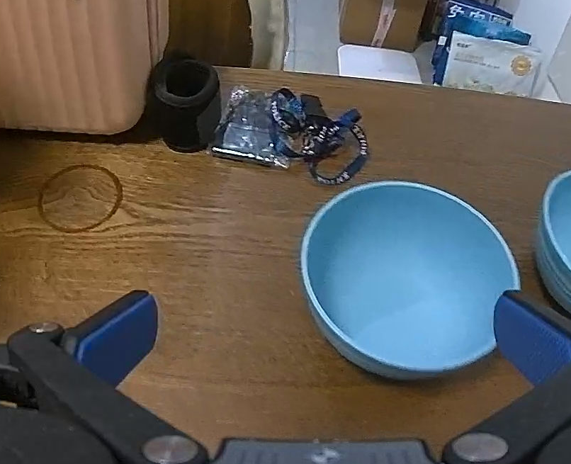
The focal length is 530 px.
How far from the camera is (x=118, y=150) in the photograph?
19.16 inches

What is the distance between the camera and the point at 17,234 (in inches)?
16.34

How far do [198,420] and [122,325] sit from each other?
24.8 cm

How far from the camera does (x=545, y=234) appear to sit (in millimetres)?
377

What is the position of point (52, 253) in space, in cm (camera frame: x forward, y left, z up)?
(40.9, 19.3, -2.2)

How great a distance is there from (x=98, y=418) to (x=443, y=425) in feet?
1.09

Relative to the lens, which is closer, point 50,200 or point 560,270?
point 560,270

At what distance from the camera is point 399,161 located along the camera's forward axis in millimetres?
511

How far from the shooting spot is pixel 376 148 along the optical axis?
20.41 inches

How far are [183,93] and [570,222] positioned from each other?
15.10 inches

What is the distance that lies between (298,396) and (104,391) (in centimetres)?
29.8

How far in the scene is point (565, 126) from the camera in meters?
0.57

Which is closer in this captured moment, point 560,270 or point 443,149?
point 560,270

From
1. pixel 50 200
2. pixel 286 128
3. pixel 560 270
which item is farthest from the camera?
pixel 286 128

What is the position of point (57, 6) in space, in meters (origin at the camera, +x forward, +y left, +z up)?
(0.363, 0.184, 0.171)

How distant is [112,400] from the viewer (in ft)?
0.25

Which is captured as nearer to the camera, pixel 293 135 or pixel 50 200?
pixel 50 200

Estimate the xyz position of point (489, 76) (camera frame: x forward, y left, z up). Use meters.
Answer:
(1.593, -0.668, 0.500)

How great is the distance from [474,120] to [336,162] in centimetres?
18.4

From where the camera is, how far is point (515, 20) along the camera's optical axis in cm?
175.6

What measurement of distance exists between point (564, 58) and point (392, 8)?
27.59 inches

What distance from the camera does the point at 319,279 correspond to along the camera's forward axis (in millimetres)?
371

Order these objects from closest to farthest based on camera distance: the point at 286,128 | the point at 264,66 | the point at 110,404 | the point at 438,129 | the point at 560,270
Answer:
1. the point at 110,404
2. the point at 560,270
3. the point at 286,128
4. the point at 438,129
5. the point at 264,66
